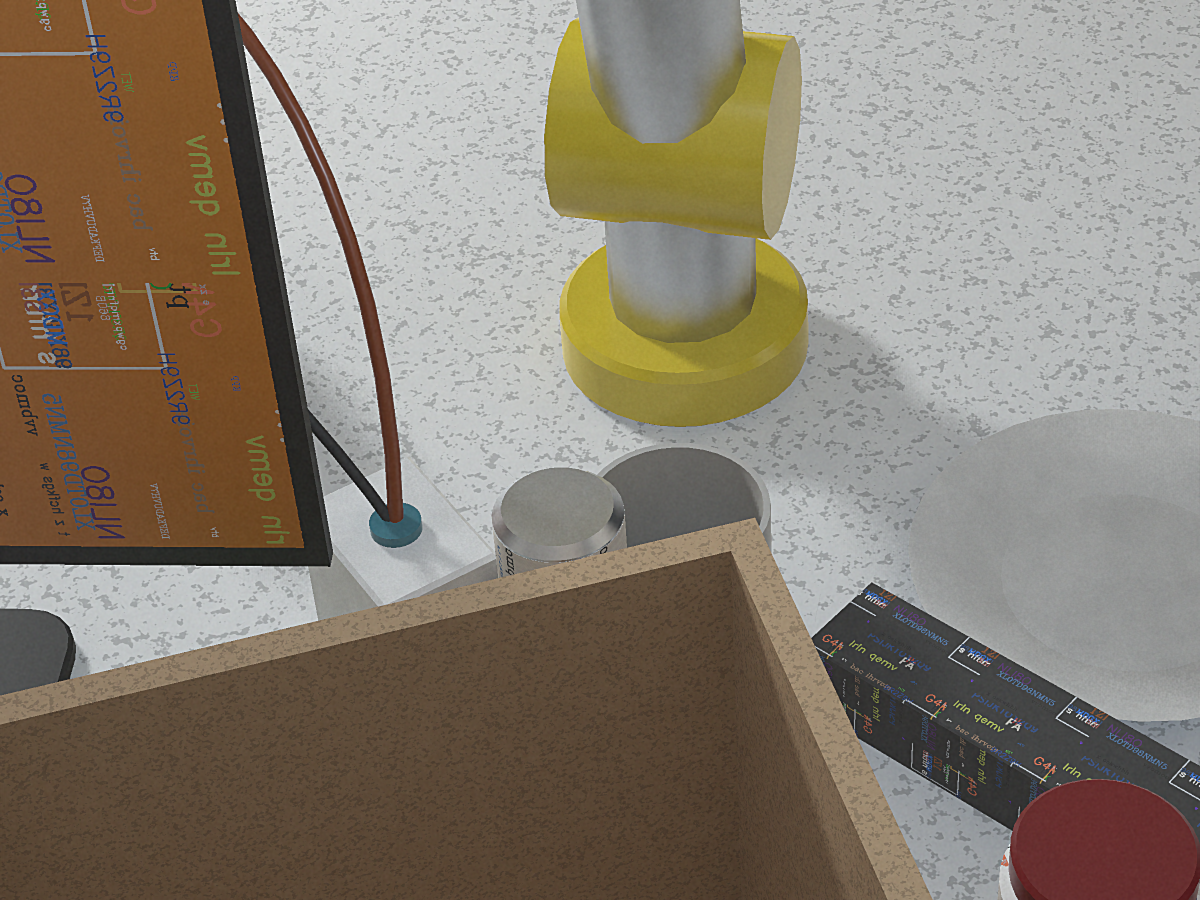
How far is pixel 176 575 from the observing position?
1209mm

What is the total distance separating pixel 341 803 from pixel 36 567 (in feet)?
1.145

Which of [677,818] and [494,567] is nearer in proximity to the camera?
[677,818]

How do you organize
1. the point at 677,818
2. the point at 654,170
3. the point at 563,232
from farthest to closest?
the point at 563,232 > the point at 654,170 > the point at 677,818

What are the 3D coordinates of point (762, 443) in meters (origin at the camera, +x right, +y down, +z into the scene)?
(0.078, -0.003, 1.253)

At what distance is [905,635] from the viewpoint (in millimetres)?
1102

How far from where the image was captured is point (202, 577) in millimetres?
1207

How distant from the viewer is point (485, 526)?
1.221 metres

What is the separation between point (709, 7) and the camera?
110.8cm

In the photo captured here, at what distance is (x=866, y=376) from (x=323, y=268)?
0.970ft

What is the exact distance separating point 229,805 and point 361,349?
44.9cm

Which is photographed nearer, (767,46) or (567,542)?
(567,542)

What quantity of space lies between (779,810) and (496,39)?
720 millimetres

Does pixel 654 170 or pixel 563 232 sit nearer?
pixel 654 170

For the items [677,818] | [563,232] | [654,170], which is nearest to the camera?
[677,818]

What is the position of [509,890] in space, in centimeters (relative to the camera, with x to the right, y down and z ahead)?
(-3.4, 16.6, 98.0)

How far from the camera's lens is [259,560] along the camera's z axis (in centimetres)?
102.7

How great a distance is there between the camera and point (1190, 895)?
89.2cm

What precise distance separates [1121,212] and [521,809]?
0.575 meters

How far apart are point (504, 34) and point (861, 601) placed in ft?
1.753

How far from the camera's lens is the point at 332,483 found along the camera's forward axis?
1249 mm

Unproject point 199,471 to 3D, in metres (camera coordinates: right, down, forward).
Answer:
(-0.153, 0.008, 0.995)

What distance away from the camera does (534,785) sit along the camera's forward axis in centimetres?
94.4
